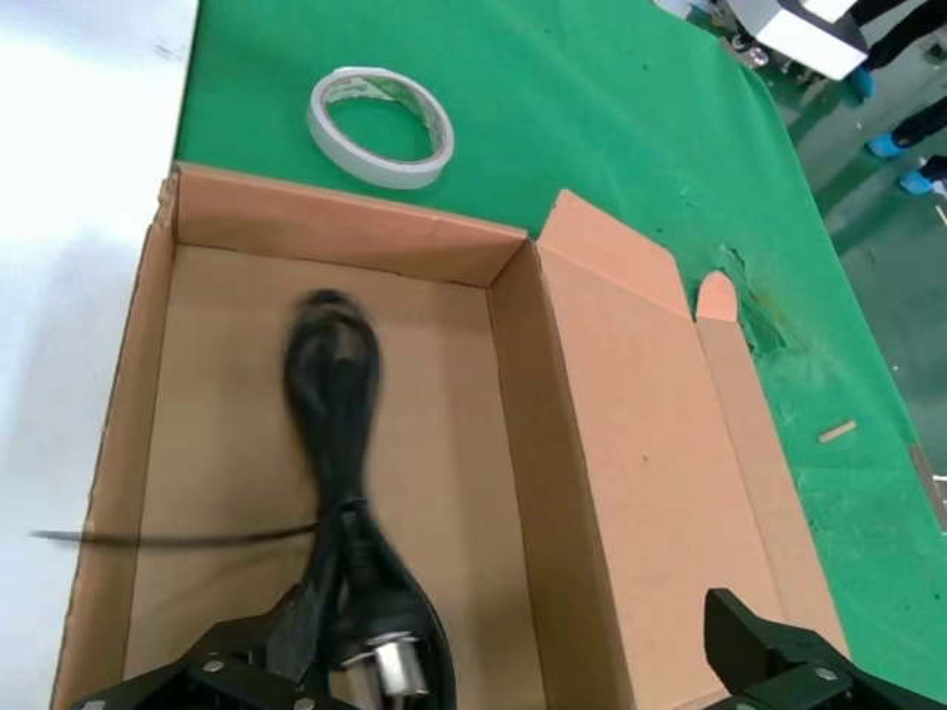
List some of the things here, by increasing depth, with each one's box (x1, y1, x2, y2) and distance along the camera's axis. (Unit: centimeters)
- open cardboard box: [55, 166, 843, 710], 27.7 cm
- white tape roll: [308, 68, 454, 189], 36.2 cm

